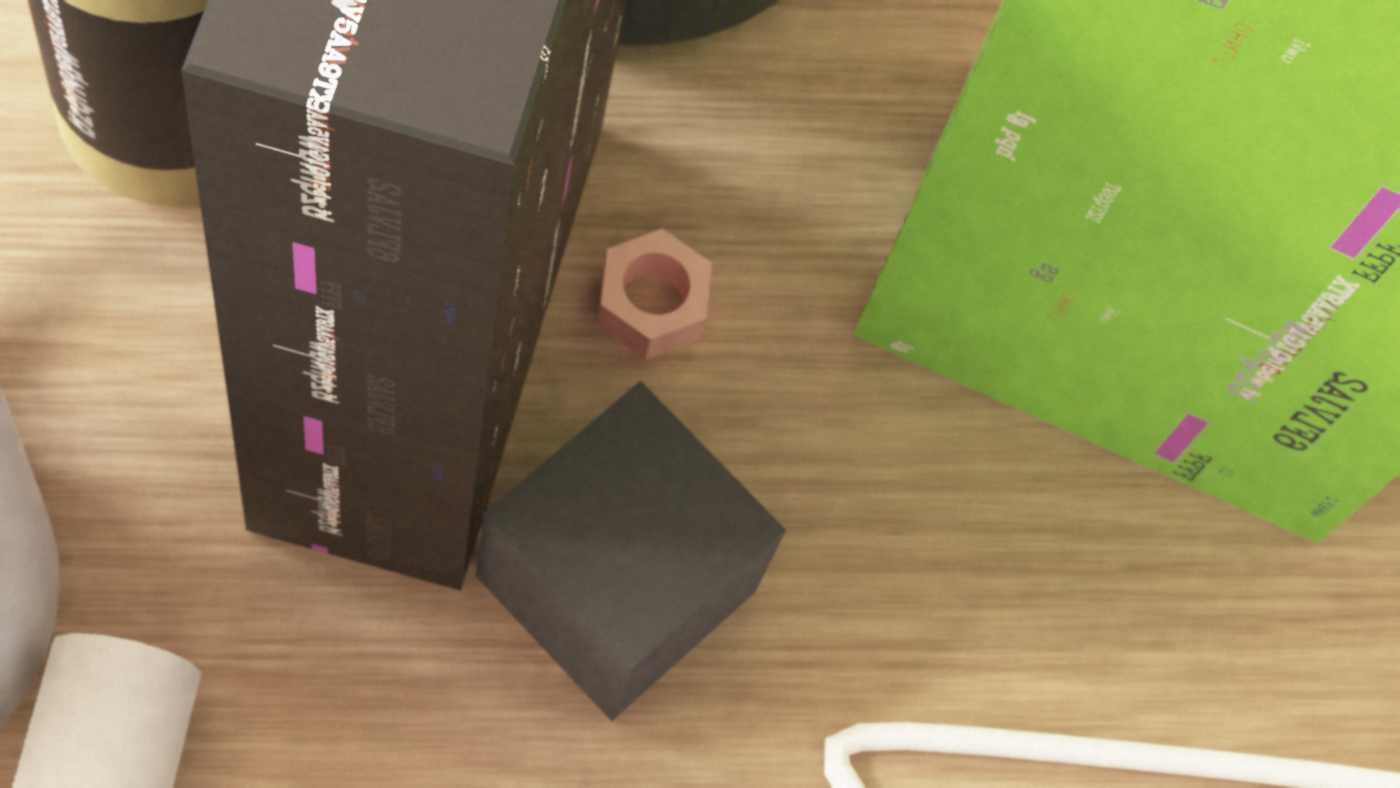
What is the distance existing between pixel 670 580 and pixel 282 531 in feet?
0.24

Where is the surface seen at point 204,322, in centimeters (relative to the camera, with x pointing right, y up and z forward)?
(-8.9, 1.3, 45.5)

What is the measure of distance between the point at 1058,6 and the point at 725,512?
0.11 metres

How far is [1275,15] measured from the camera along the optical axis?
1.092ft

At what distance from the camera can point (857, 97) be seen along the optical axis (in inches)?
19.22

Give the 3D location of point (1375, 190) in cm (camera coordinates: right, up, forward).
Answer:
(9.6, 2.9, 35.9)

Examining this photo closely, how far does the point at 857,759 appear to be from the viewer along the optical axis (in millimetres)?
440

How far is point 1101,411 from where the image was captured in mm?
454

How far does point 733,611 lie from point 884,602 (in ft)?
0.09

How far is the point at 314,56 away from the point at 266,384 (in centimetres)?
9.4

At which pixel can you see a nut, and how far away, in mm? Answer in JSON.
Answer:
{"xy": [663, 264], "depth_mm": 464}

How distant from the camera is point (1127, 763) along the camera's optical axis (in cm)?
44.2

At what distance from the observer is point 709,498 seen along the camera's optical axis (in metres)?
0.42

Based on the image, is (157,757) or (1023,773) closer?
(157,757)

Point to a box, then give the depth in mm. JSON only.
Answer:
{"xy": [387, 249], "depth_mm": 316}

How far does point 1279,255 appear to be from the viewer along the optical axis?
1.260ft

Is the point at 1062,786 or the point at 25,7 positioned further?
the point at 25,7

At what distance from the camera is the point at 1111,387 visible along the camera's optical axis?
445 mm
